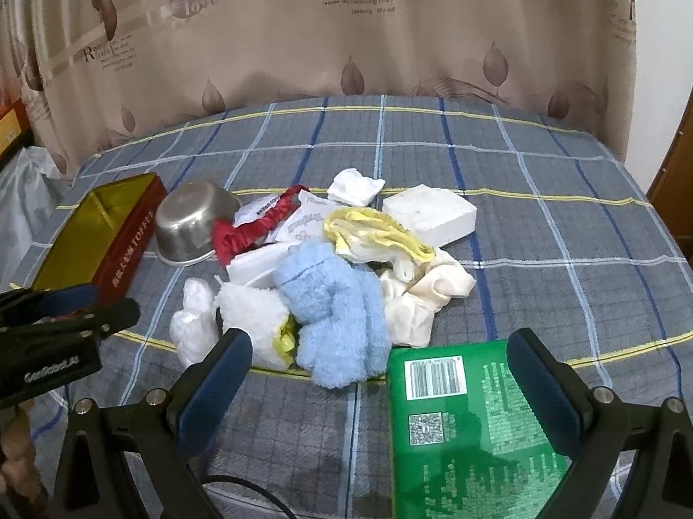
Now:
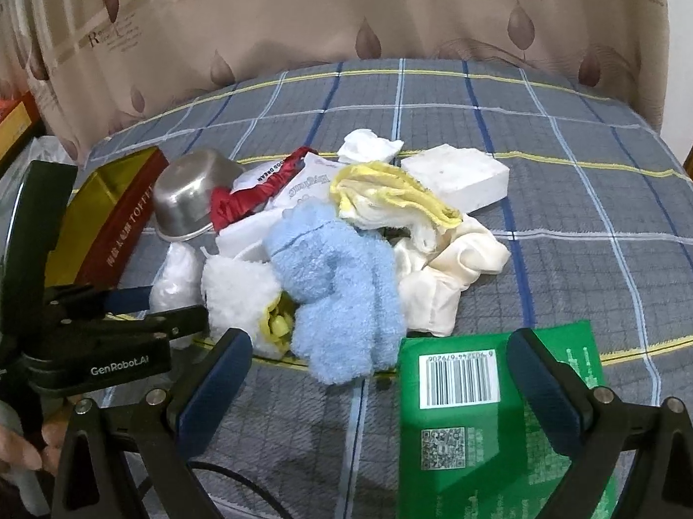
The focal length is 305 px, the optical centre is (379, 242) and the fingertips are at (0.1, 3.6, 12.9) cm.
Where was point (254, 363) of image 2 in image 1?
[262, 373]
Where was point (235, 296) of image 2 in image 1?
[250, 318]
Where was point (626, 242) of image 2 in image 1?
[581, 267]
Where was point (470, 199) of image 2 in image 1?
[442, 234]
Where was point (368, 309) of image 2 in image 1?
[362, 328]
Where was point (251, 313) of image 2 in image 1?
[265, 332]
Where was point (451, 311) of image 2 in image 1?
[426, 329]
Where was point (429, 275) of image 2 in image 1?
[408, 300]
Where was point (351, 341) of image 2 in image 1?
[348, 354]
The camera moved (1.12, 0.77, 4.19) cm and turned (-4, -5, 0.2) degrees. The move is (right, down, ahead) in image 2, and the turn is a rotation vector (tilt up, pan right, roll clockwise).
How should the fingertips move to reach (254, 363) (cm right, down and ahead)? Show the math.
Match in image 1: (262, 373)
Lens distortion: significant, but it mostly cancels in the depth
Corrected for the turn = (262, 373) rotated by (4, 5, -0.2) degrees = (295, 346)
Shift in x = 295 - 254 = 41 px
Pixels from centre = 295 - 379 = -84 px
Depth = (focal length * move right - pixels from centre * move ahead) / shift = (305 * 1.12 - (-84) * 4.19) / 41 = (341.6 - (-351.96)) / 41 = 693.56 / 41 = 16.9 cm
Right of the camera ≈ -7.9 cm
Down from the camera ≈ 7.6 cm
From the fingertips = (right, down, depth) - fingertips = (-7.9, 7.6, 16.9) - (0.1, 3.6, 12.9) = (-8.0, 4.0, 4.0) cm
If I closed now, would that point be between the fingertips? no
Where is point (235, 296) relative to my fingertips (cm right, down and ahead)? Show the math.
Match in image 1: (250, 318)
Lens distortion: significant, but it mostly cancels in the depth
Corrected for the turn = (250, 318) rotated by (4, 5, -0.2) degrees = (282, 294)
Shift in x = 282 - 235 = 47 px
Pixels from centre = 282 - 379 = -97 px
Depth = (focal length * move right - pixels from centre * move ahead) / shift = (305 * 1.12 - (-97) * 4.19) / 47 = (341.6 - (-406.43)) / 47 = 748.03 / 47 = 15.9 cm
Right of the camera ≈ -8.3 cm
Down from the camera ≈ 3.1 cm
From the fingertips = (right, down, depth) - fingertips = (-8.3, 3.1, 15.9) - (0.1, 3.6, 12.9) = (-8.4, -0.5, 3.0) cm
If I closed now, would that point be between the fingertips? no
